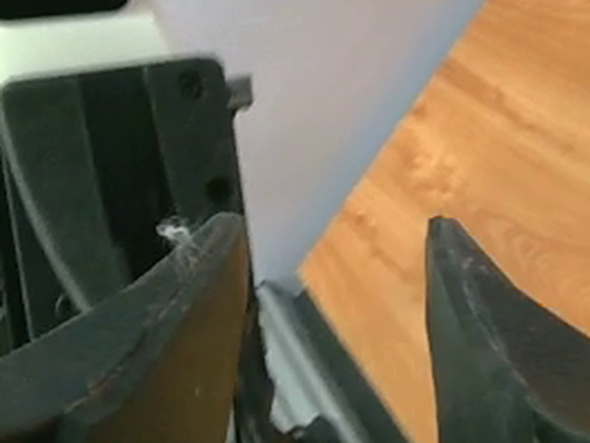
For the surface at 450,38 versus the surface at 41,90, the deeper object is the surface at 450,38.
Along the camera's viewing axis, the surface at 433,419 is 660 mm out.
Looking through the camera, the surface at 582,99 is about 671 mm away.
